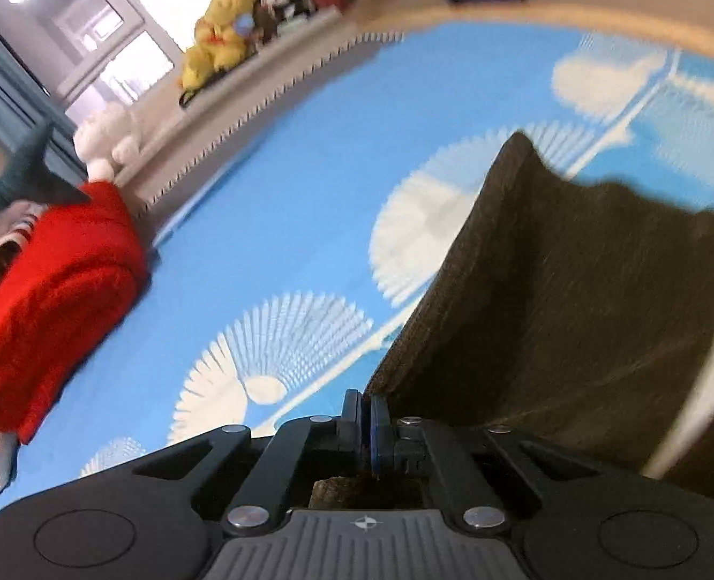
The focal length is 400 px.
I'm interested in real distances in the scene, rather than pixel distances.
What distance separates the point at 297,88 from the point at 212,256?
0.592 m

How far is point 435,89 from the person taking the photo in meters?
0.535

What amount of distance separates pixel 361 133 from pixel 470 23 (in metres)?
0.337

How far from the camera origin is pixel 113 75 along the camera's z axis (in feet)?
4.554

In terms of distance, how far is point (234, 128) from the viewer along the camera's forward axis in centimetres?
99.1

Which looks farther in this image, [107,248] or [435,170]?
[107,248]

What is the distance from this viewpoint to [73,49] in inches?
48.30

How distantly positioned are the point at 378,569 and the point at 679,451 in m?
0.193

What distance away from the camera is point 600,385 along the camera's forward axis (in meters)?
0.168

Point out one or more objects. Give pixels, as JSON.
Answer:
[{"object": "pants", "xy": [559, 295]}]

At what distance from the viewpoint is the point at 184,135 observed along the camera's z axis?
38.14 inches

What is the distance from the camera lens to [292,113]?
0.810m

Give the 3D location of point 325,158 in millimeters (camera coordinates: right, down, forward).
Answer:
(-48, -198, 577)

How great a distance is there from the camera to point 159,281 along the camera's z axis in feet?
2.138

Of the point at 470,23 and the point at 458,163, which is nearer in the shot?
the point at 458,163

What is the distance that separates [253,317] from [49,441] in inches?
22.53

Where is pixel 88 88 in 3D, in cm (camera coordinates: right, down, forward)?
(-123.4, -93.5, 135.0)

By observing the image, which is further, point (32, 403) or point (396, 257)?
point (32, 403)
